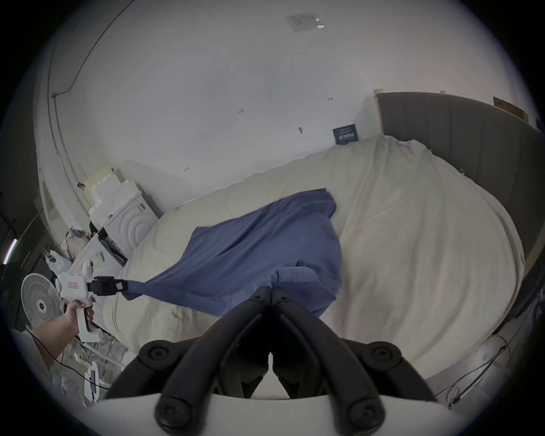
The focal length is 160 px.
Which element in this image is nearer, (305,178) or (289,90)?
(305,178)

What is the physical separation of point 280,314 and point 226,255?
41.4 centimetres

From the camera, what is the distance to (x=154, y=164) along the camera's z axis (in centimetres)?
120.9

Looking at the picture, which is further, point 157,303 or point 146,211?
point 146,211

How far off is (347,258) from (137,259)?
119.2 cm

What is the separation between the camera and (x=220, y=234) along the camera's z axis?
600 millimetres

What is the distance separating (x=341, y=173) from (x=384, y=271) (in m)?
0.48

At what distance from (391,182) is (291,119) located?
2.658 ft

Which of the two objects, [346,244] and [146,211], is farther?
[146,211]

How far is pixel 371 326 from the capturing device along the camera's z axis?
21.1 centimetres

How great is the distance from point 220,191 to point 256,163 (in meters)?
0.34

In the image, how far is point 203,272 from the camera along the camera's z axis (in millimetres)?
429

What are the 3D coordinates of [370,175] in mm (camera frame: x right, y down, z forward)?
(371, -162, 528)

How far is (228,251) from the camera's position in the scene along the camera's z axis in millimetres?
470

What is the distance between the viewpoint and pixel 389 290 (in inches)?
9.53

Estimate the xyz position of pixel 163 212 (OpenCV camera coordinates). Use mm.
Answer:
(-1211, -68, 1535)

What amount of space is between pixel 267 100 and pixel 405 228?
1073 millimetres

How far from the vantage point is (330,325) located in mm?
247

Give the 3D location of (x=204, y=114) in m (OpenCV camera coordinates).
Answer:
(-0.505, -0.766, 0.963)

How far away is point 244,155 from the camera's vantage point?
1.15 metres

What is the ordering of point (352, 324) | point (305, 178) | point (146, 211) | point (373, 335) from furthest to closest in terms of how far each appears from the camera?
point (146, 211), point (305, 178), point (352, 324), point (373, 335)

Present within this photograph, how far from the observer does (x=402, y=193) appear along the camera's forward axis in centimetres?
39.7

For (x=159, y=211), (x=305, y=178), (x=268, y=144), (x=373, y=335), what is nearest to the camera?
(x=373, y=335)
